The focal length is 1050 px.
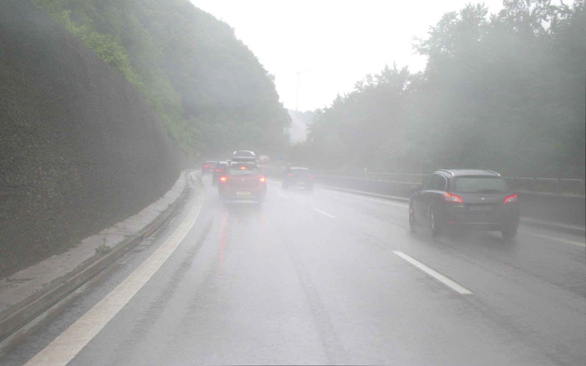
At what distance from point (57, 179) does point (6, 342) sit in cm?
794

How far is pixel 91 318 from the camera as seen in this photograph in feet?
33.5

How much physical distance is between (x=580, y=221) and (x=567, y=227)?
46.3 inches

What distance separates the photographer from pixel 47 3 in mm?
28406

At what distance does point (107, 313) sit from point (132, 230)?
1064 cm

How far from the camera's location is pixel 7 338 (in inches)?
355

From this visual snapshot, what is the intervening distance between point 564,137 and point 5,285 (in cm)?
5801

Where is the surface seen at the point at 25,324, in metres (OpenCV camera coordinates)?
(-2.51, 1.36, 9.88)

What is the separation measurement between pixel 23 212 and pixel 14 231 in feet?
1.96

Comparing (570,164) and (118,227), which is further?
(570,164)

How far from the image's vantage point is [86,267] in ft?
45.9

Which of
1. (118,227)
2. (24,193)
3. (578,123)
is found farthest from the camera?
(578,123)

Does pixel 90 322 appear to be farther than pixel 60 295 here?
No

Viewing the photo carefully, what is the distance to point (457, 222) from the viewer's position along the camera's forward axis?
20.5 meters

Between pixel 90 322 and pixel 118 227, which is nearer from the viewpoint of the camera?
pixel 90 322

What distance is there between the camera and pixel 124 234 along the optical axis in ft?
64.3

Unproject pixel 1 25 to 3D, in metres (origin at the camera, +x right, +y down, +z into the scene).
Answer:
(-4.24, -2.24, 15.30)

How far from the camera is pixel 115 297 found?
11764mm

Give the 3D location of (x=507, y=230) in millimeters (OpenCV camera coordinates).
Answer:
(4175, 981, 20192)

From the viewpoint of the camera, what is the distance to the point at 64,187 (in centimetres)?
1722

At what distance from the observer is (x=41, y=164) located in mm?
15552

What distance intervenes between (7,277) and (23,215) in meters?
1.29

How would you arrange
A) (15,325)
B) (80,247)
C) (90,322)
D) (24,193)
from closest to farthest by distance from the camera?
(15,325) → (90,322) → (24,193) → (80,247)
